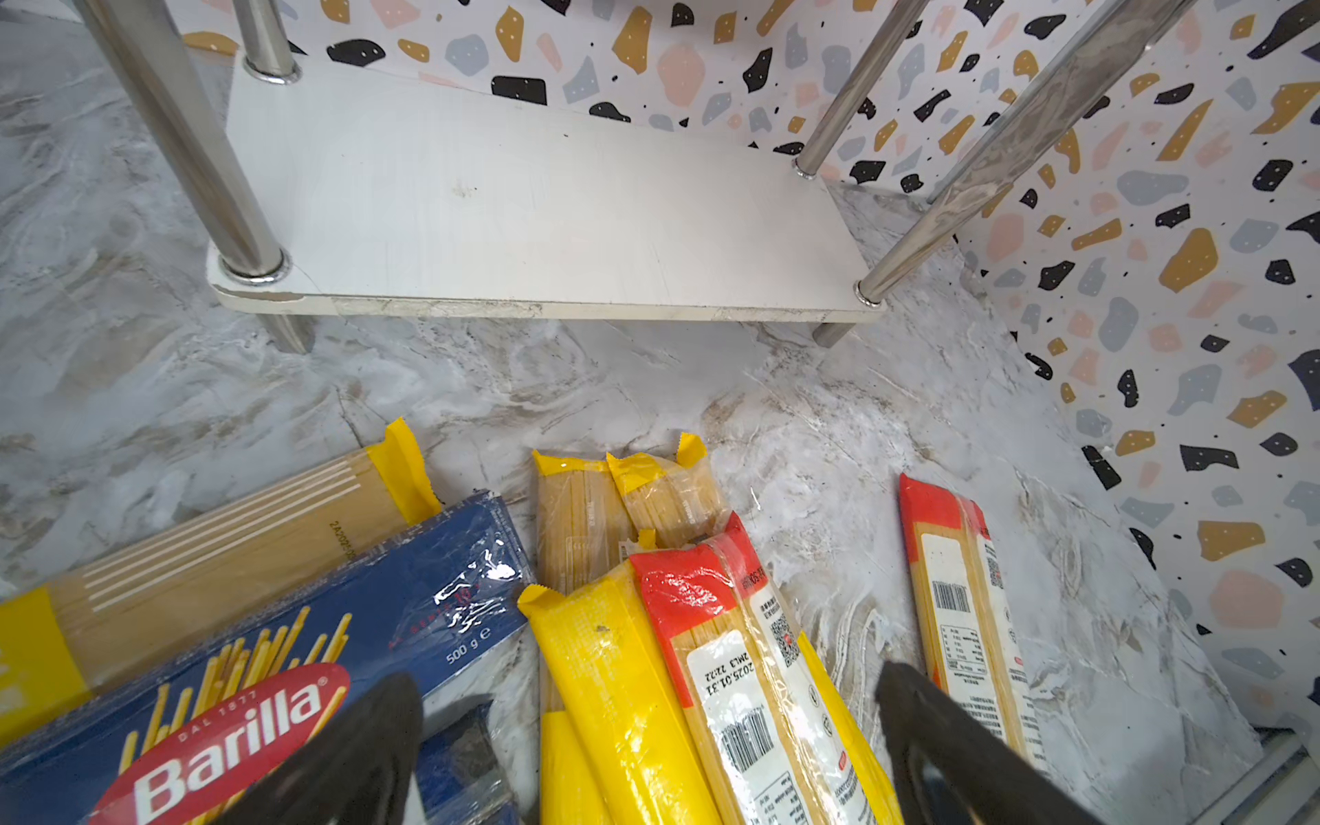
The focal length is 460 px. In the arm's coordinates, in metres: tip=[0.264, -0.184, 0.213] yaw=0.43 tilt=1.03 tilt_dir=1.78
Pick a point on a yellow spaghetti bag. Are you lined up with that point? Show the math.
Yellow spaghetti bag: pixel (593, 625)
Where the gripper would land if lowered straight down: (522, 715)
Offset right in the image ≈ 0.026 m
Offset up in the image ≈ 0.038 m
Image right, in the arm's axes = (cos(yaw), sin(yaw)) = (cos(0.43), sin(0.43)) = (0.909, 0.417)
Image up, in the arm's axes = (-sin(yaw), cos(yaw)) = (-0.417, 0.909)
Move = offset right · image right + offset up · image up = 0.026 · (0.909, 0.417) + 0.038 · (-0.417, 0.909) = (0.008, 0.045) m
New position = tip + move = (0.264, -0.184) + (0.008, 0.045) = (0.272, -0.139) m
Length of the move = √(0.008² + 0.045²) = 0.046 m
Lined up (within 0.02 m)? 0.046 ≥ 0.02, so no
